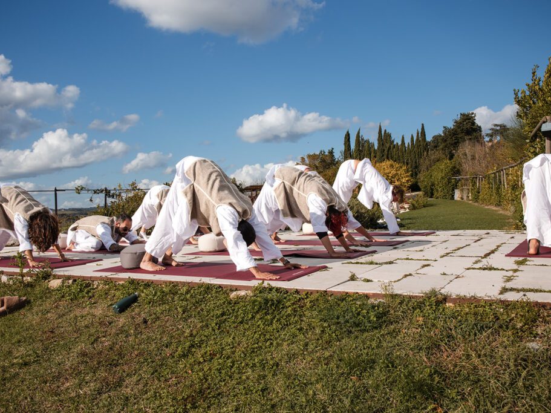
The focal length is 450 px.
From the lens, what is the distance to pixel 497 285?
359 cm

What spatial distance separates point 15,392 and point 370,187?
6836mm

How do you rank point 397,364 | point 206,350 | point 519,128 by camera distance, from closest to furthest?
1. point 397,364
2. point 206,350
3. point 519,128

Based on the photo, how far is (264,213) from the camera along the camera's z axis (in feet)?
23.2

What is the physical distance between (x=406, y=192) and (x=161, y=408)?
104 ft

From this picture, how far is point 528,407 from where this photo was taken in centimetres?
224

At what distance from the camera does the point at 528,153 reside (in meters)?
9.49

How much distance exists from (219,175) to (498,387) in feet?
11.1

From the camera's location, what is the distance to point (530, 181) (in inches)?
211

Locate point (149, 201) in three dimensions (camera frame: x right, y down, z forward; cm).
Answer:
(-233, -10, 826)

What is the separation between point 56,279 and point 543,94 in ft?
30.0

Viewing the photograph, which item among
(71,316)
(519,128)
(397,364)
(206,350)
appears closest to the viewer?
(397,364)

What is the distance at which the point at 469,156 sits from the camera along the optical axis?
1184 inches

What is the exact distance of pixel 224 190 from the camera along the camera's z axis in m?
4.76

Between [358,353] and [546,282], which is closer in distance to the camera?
[358,353]

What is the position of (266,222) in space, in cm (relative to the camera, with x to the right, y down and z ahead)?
(-14, 26, 708)

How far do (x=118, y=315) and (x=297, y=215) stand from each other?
3.45 metres

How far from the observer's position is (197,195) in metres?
4.93

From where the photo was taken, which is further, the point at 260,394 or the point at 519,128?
the point at 519,128

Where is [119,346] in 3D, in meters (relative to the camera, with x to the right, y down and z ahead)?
(-1.20, 1.07, 3.44)

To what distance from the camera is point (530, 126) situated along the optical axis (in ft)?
30.3

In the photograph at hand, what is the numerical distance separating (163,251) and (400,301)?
289 centimetres
